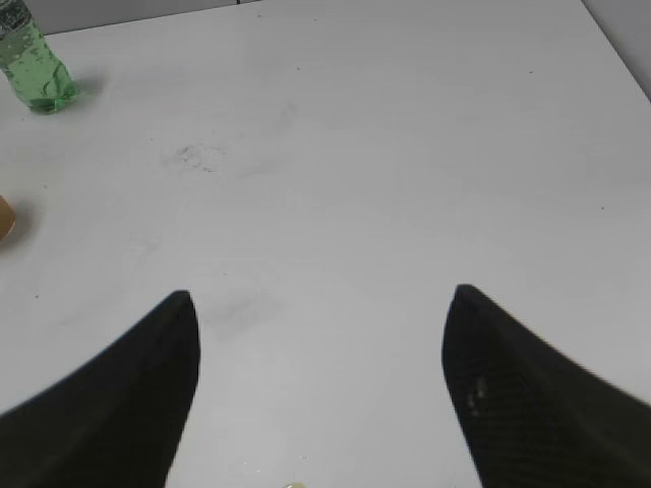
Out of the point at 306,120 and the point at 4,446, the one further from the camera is the point at 306,120.
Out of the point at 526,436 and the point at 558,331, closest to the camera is the point at 526,436.
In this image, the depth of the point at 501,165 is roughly 43 centimetres.
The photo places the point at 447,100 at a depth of 48 centimetres.
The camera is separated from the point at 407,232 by 40 centimetres.
